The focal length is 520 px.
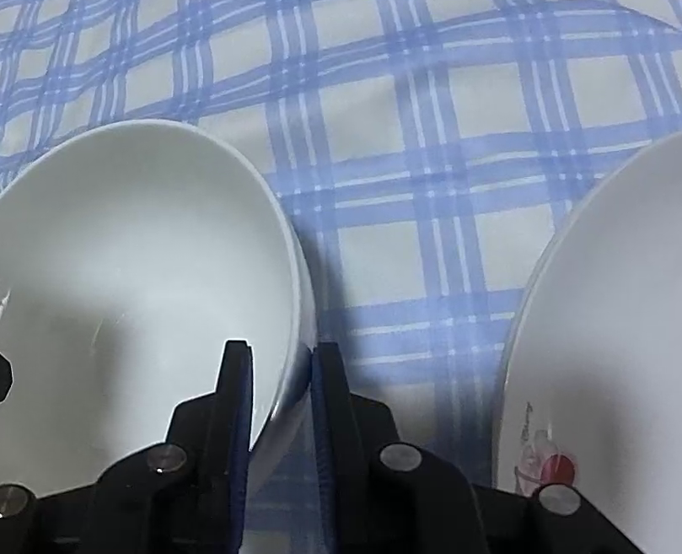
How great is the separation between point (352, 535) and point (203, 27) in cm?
23.2

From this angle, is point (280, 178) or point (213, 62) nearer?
point (280, 178)

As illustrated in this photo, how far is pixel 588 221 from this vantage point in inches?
5.35

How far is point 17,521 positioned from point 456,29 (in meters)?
0.210

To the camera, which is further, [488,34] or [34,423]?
[488,34]

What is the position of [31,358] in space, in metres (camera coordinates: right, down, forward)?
(-0.113, 0.033, 0.166)

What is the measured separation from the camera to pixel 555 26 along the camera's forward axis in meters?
0.180

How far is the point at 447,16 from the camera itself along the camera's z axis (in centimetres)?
19.3

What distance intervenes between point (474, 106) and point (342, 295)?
86 millimetres

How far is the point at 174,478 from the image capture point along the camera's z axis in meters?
0.074

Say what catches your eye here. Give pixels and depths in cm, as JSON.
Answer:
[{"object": "cloth", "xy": [407, 3], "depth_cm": 20.1}]

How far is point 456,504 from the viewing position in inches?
2.80

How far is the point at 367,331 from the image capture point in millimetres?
176

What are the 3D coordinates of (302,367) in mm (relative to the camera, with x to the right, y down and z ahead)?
(-9, 21, 117)

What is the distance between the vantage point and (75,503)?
0.233ft

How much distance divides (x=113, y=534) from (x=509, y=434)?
0.336 feet

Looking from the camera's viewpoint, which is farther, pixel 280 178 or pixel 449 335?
pixel 280 178

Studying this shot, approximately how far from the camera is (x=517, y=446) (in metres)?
0.130
